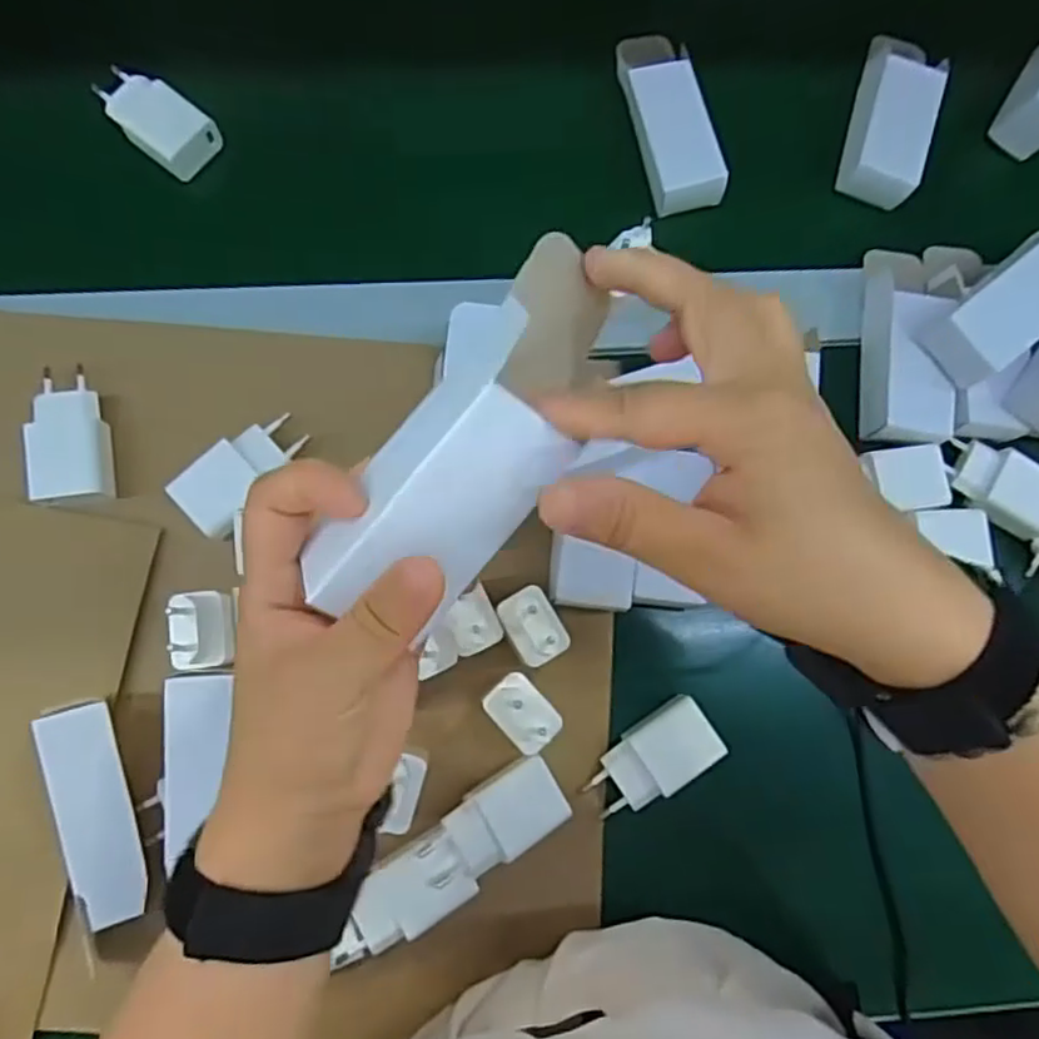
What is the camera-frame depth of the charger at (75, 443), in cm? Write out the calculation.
Edge pixels: (78, 366), (77, 499)
Actual size parallel to the image plane ≈ 7.6 cm
Size in the image = √((78 − 77)² + (499 − 366)²) = 133 px
Focal length ≈ 790 px
Distance = focal length × actual size / size in the image = 790 × 7.6 / 133 = 45.1 cm
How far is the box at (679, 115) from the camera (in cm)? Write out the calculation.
Edge pixels: (648, 36), (696, 210)
Actual size parallel to the image plane ≈ 12.0 cm
Size in the image = √((696 − 648)² + (210 − 36)²) = 180 px
Distance = focal length × actual size / size in the image = 790 × 12.0 / 180 = 52.7 cm
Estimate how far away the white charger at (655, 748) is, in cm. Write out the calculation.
Edge pixels: (583, 790), (699, 707)
Actual size parallel to the image plane ≈ 8.1 cm
Size in the image = √((699 − 583)² + (790 − 707)²) = 143 px
Distance = focal length × actual size / size in the image = 790 × 8.1 / 143 = 44.7 cm
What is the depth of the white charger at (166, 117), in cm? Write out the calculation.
Edge pixels: (111, 67), (219, 152)
Actual size parallel to the image plane ≈ 8.7 cm
Size in the image = √((219 − 111)² + (152 − 67)²) = 137 px
Distance = focal length × actual size / size in the image = 790 × 8.7 / 137 = 50.2 cm
